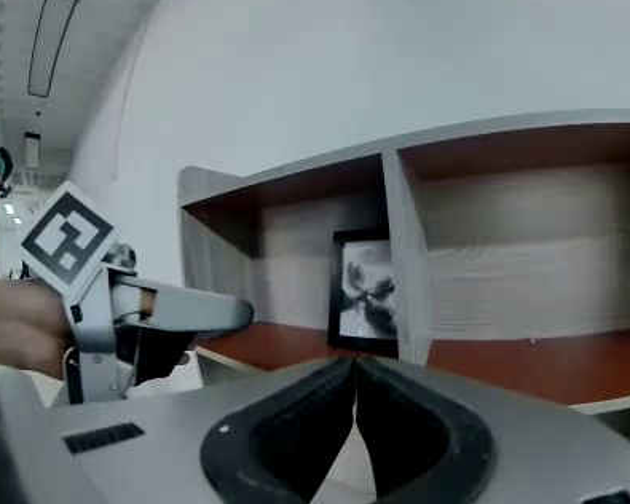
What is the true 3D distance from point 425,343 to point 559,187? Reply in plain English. Roughly 233 millimetres.
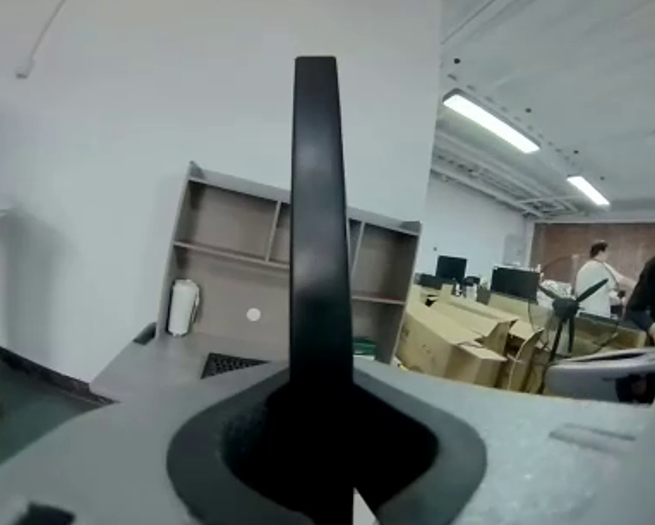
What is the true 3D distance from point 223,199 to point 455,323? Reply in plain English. Roughly 1378 millimetres.
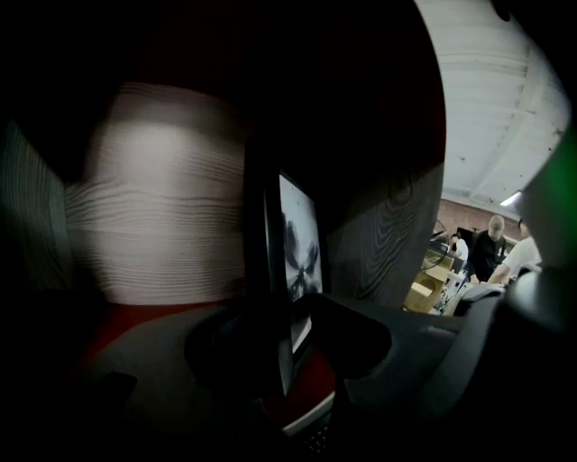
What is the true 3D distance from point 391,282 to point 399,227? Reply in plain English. Roughly 60 millimetres.
